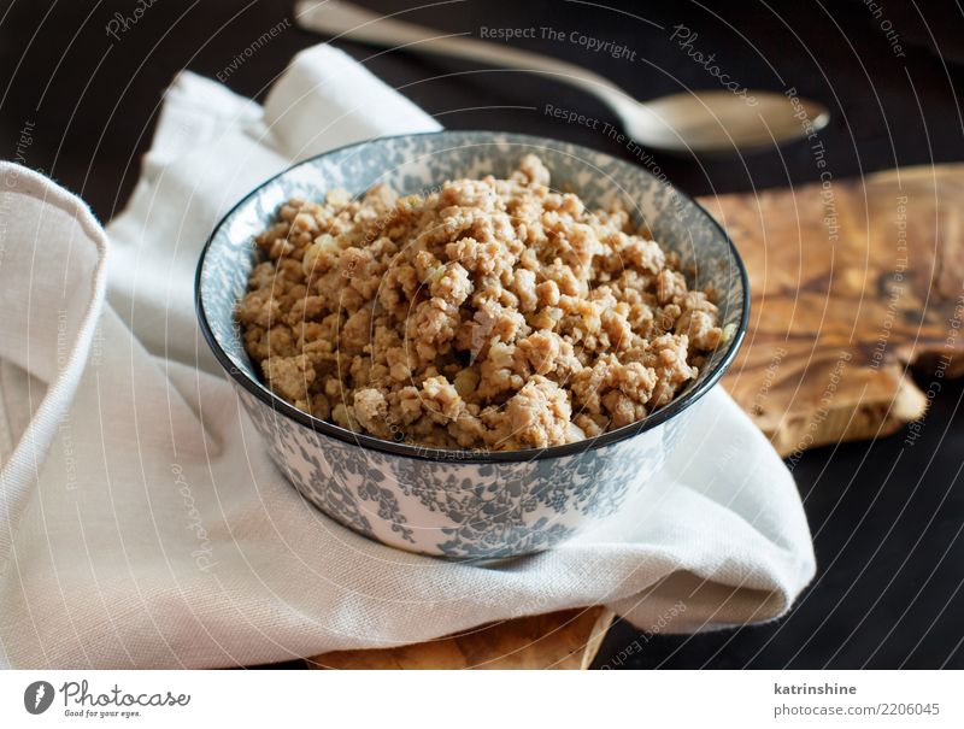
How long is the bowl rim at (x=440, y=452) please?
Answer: 0.142 m
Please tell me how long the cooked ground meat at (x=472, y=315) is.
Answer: 0.139 m
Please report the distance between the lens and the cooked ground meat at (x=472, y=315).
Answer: 0.412 m
